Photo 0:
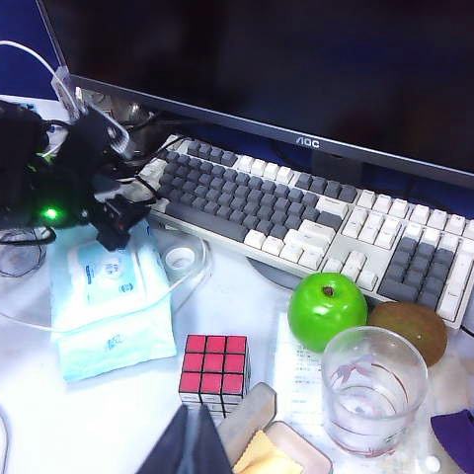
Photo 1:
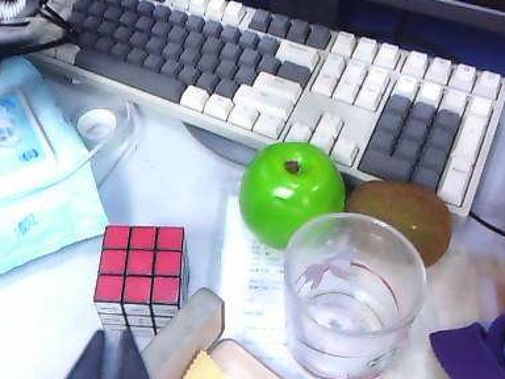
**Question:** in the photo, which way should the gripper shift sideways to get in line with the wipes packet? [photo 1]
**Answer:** Left.

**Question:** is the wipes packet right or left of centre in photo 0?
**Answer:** Left.

